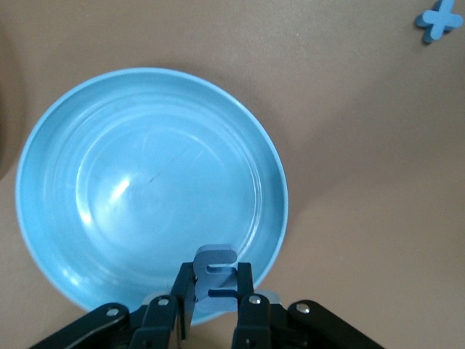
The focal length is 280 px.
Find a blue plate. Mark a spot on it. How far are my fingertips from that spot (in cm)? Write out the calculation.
Where the fingertips would meet: at (215, 278), depth ≈ 16.4 cm
Blue plate: at (88, 182), depth ≈ 22.5 cm
Forward = object depth − fingertip depth = 22.5 − 16.4 = 6.1 cm
Right of the fingertips ≈ -10.7 cm
Down from the fingertips ≈ -5.5 cm
Straight-line distance = √(forward² + right² + down²) = √(6.1² + (-10.7)² + (-5.5)²) = 13.5 cm
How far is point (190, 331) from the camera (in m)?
0.26
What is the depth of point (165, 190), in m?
0.23
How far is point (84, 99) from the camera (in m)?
0.20
